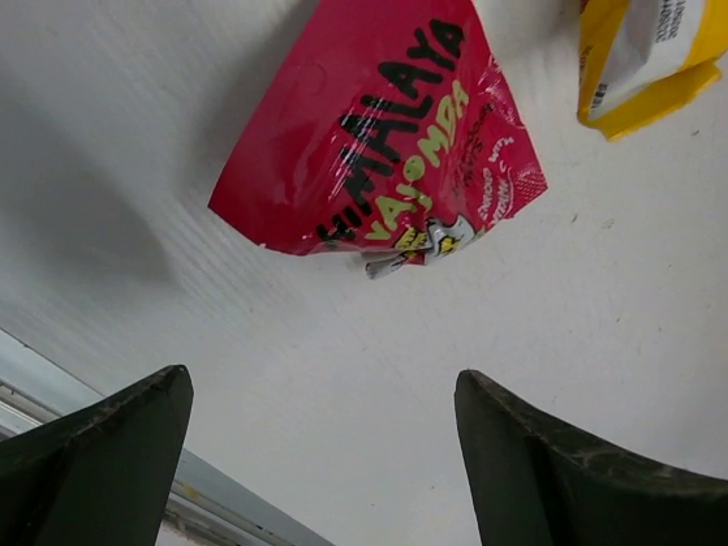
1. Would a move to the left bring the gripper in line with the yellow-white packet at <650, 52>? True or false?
false
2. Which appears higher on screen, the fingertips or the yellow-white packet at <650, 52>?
the yellow-white packet at <650, 52>
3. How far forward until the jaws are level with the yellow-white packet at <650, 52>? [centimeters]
5.2 centimeters
